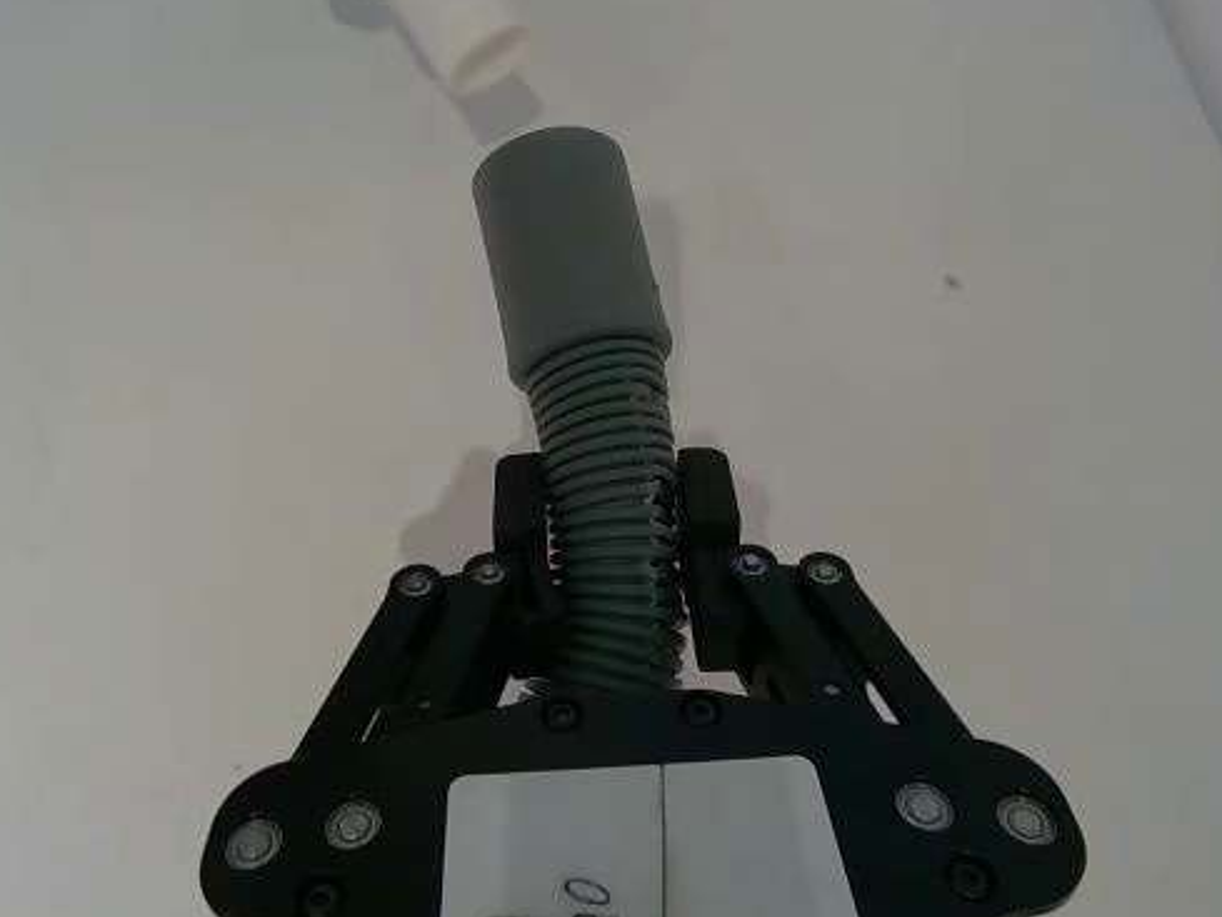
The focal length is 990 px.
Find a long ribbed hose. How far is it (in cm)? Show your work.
Location: (601, 396)
Opposite edges: (550, 519), (672, 510)
Size in the image = √((672 - 550)² + (519 - 510)²) = 122 px
Actual size ≈ 2.0 cm
Distance = focal length · actual size / size in the image = 990 · 2.0 / 122 = 16.2 cm
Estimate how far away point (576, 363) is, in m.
0.16
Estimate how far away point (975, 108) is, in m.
0.33
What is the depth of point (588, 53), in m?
0.31
